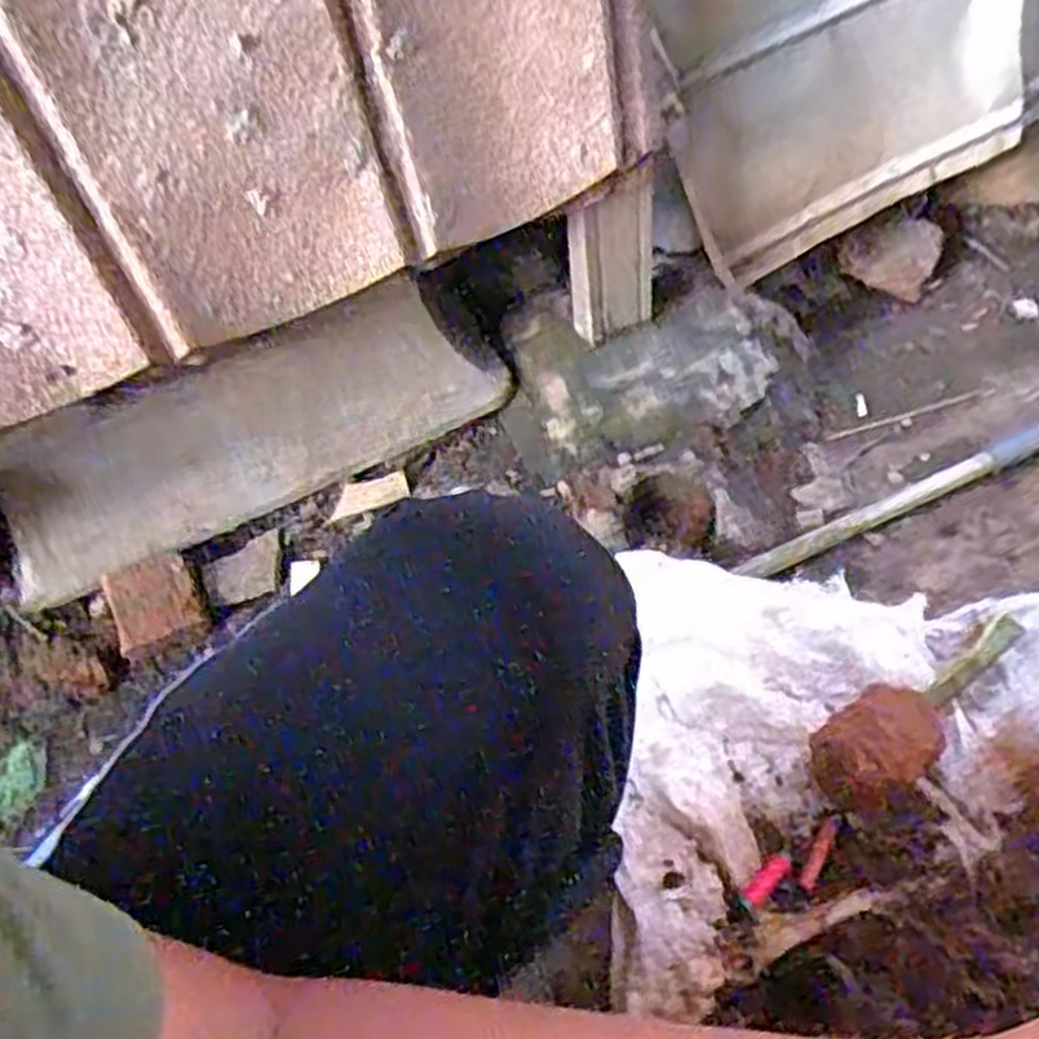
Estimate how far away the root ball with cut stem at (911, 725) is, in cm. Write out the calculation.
Endpoints: (819, 789), (1024, 630)
True size: about 21.5 cm
Size in the image = sqrt((1024 - 819)^2 + (789 - 630)^2) = 259 px
Focal length: about 930 px
Depth = focal length * true size / size in the image = 930 * 21.5 / 259 = 77.2 cm
